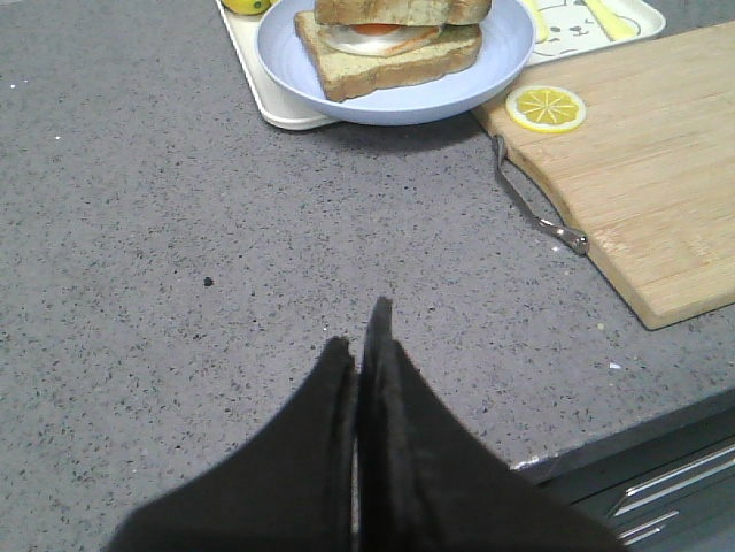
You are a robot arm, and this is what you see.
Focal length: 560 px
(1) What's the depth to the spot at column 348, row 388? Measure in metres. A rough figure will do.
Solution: 0.11
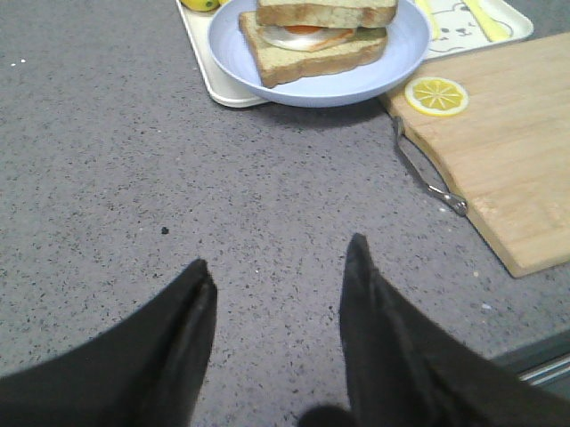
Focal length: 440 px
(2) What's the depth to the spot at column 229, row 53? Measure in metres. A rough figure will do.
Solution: 0.46
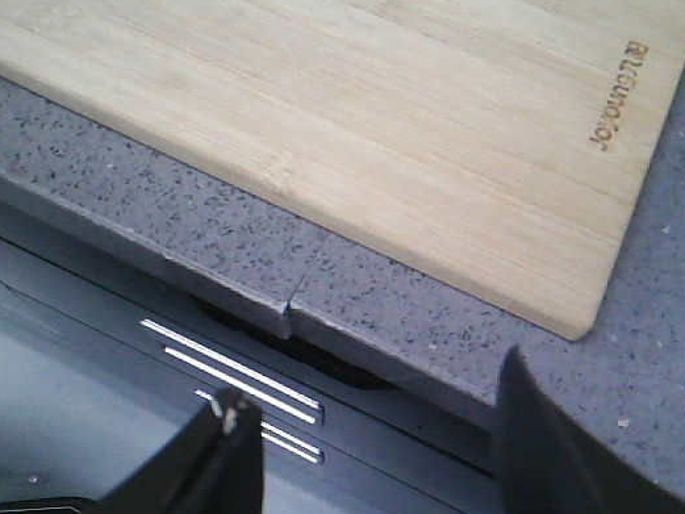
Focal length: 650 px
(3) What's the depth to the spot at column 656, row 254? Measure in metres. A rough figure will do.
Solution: 0.28
